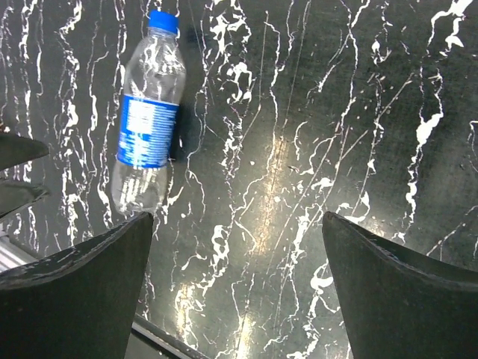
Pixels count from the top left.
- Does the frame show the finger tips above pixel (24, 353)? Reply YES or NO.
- YES.
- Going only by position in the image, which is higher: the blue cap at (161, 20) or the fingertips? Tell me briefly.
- The blue cap at (161, 20) is higher in the image.
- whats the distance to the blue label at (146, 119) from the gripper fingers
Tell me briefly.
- 218mm from the fingertips.
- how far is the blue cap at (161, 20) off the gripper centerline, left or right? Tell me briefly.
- About 84mm to the left.
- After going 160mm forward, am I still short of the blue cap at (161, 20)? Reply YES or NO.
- YES
